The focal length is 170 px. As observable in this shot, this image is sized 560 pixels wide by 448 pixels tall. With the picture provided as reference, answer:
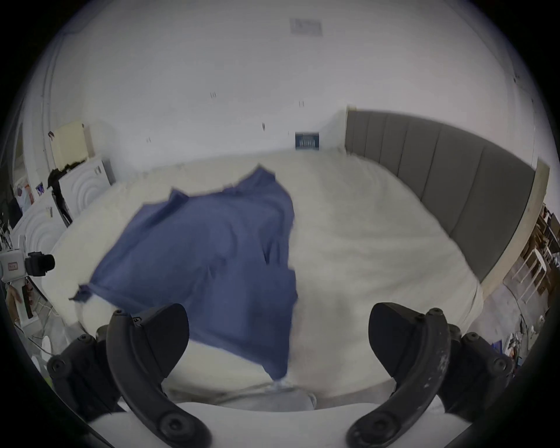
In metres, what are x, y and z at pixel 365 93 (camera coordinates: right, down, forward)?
(0.651, -1.001, 0.888)

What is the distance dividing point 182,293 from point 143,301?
3.82 inches

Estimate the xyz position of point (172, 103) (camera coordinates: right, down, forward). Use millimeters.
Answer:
(-786, -880, 826)

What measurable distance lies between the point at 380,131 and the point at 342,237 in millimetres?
548

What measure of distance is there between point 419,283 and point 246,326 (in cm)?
35.2

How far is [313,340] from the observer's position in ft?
0.70

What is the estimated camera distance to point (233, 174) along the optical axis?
29.43 inches

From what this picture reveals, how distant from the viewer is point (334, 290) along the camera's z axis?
27.8 centimetres

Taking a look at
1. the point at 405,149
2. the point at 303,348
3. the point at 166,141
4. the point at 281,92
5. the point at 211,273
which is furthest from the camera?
the point at 166,141

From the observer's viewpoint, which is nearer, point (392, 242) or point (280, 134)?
point (392, 242)

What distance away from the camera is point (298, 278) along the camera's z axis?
30.6cm

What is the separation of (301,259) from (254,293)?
0.401ft

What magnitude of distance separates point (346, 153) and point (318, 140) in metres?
0.29

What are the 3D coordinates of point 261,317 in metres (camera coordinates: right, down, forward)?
(-0.031, 0.152, 0.242)

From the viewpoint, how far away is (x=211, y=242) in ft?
1.26

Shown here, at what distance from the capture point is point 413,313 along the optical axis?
0.175 ft

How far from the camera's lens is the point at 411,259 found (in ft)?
0.99

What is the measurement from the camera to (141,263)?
0.32m

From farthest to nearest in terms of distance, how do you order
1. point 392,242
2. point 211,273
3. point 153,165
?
point 153,165 → point 392,242 → point 211,273

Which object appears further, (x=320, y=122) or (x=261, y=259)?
(x=320, y=122)

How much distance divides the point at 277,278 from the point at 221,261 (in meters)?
0.13

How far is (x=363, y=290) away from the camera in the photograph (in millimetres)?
270

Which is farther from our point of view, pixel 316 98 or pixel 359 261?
pixel 316 98
